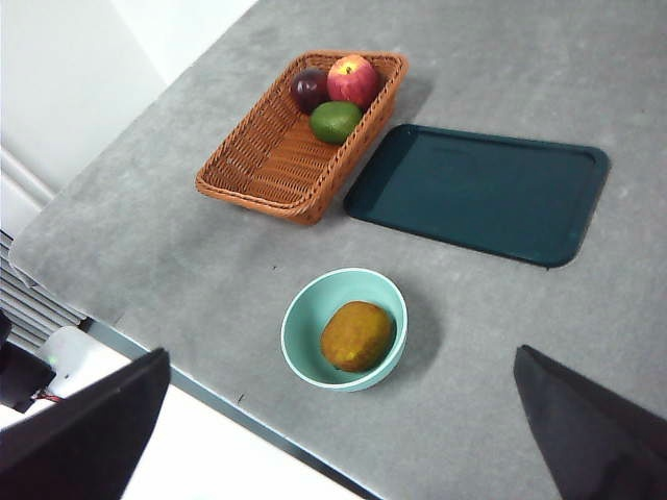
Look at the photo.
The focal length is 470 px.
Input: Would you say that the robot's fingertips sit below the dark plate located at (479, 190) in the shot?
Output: Yes
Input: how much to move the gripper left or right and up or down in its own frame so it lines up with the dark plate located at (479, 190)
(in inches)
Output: 6.2 inches to the right, 2.3 inches down
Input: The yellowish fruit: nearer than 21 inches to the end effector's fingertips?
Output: Yes
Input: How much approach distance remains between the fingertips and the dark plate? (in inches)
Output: 16.4 inches
